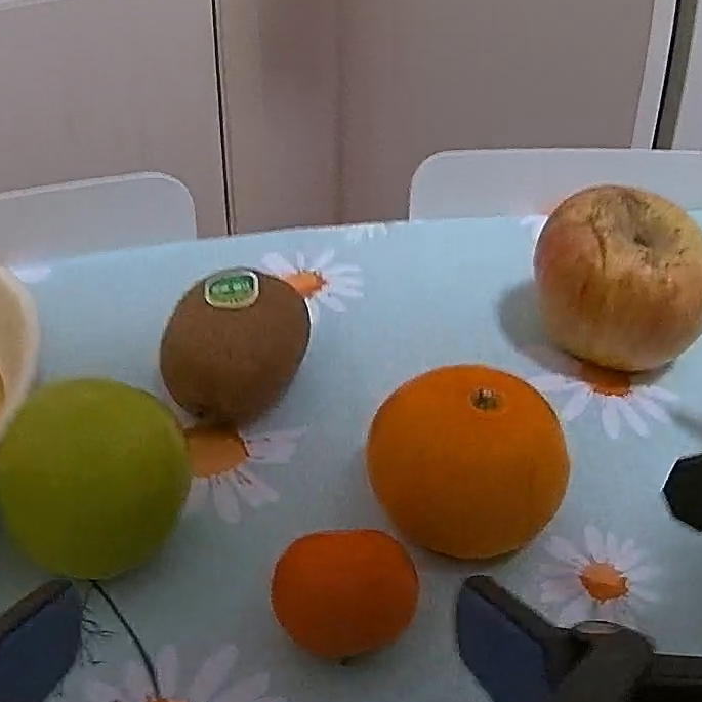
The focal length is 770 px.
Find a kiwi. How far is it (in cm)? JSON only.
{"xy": [236, 347], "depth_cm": 24.4}
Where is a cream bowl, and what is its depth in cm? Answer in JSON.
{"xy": [18, 325], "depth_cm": 25.3}
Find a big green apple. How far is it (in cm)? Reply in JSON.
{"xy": [92, 479], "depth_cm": 18.6}
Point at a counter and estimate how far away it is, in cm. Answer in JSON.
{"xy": [382, 284], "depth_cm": 31.9}
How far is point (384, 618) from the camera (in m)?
0.176
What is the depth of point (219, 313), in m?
0.249
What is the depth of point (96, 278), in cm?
33.0
